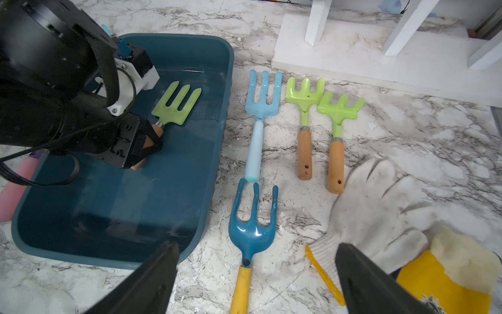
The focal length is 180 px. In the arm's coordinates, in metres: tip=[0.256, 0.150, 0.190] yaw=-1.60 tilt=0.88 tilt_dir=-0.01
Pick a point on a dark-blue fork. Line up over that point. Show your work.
Dark-blue fork: at (251, 231)
Spot straight below the gripper: (255, 246)
Error right in the picture ≈ -0.007 m
Error up in the picture ≈ 0.019 m
Picture right, in the arm's axes = (cos(yaw), sin(yaw)) = (cos(-1.60), sin(-1.60)) = (-0.029, -1.000)
Picture up, in the arm's axes = (-sin(yaw), cos(yaw)) = (1.000, -0.029)
Move = error right × picture right + error up × picture up = -0.007 × (-0.029, -1.000) + 0.019 × (1.000, -0.029) = (0.019, 0.006) m
Goal = tip + move = (0.256, 0.150) + (0.019, 0.006) = (0.275, 0.156) m
Length of the move = √(0.019² + 0.006²) = 0.01992 m
Already lined up (within 0.02 m)? 0.01992 < 0.02, so yes
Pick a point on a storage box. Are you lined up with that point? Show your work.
Storage box: at (122, 207)
Spot straight below the gripper: (255, 246)
Error right in the picture ≈ -0.215 m
Error up in the picture ≈ 0.050 m
Picture right, in the arm's axes = (cos(yaw), sin(yaw)) = (cos(-1.60), sin(-1.60)) = (-0.029, -1.000)
Picture up, in the arm's axes = (-sin(yaw), cos(yaw)) = (1.000, -0.029)
Move = error right × picture right + error up × picture up = -0.215 × (-0.029, -1.000) + 0.050 × (1.000, -0.029) = (0.056, 0.214) m
Goal = tip + move = (0.256, 0.150) + (0.056, 0.214) = (0.312, 0.364) m
Length of the move = √(0.056² + 0.214²) = 0.221 m
Lined up (within 0.02 m)? 0.221 ≥ 0.02, so no
